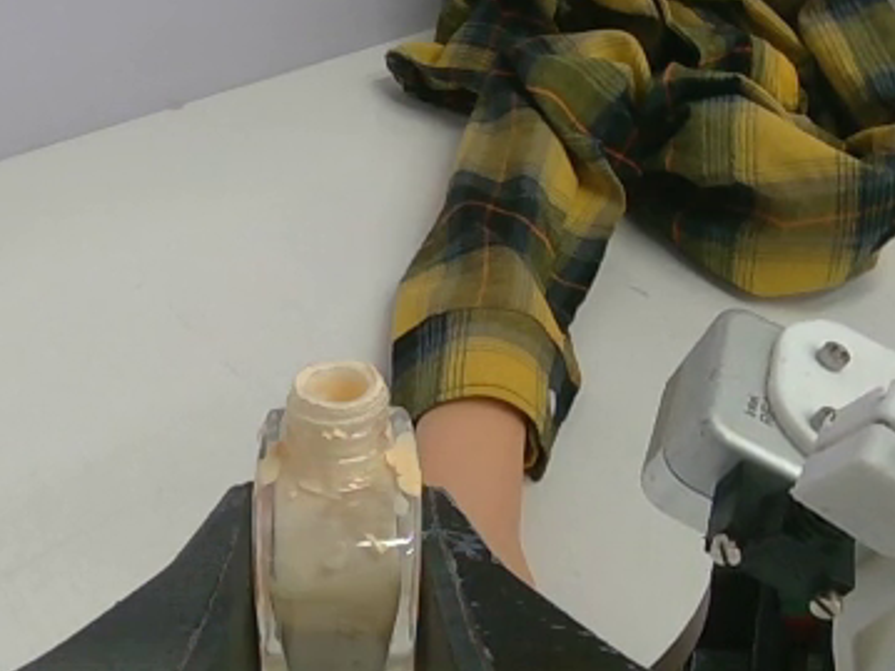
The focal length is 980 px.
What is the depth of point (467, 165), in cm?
53.3
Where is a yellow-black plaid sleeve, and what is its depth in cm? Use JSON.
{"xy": [659, 46], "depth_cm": 57.2}
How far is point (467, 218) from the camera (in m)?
0.49
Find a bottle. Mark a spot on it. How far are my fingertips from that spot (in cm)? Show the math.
Where the fingertips would meet: pixel (341, 510), depth ~ 14.9 cm
Bottle: pixel (337, 517), depth ~ 11.6 cm
Forward = object depth - fingertip depth = 11.6 - 14.9 = -3.3 cm
Right of the fingertips ~ 0.0 cm
Down from the fingertips ~ -0.3 cm
Total distance = sqrt(forward**2 + right**2 + down**2) = sqrt((-3.3)**2 + 0.0**2 + (-0.3)**2) = 3.3 cm
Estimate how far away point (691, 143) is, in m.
0.52
